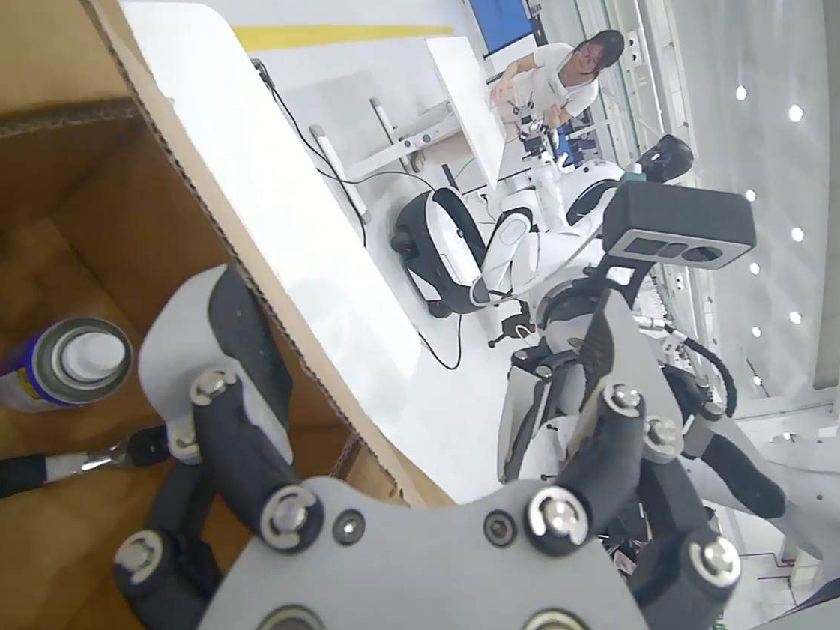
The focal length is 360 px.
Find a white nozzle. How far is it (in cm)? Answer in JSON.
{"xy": [94, 356], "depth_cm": 15.9}
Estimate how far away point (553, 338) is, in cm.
23.0
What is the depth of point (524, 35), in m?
6.079
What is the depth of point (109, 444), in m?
0.227
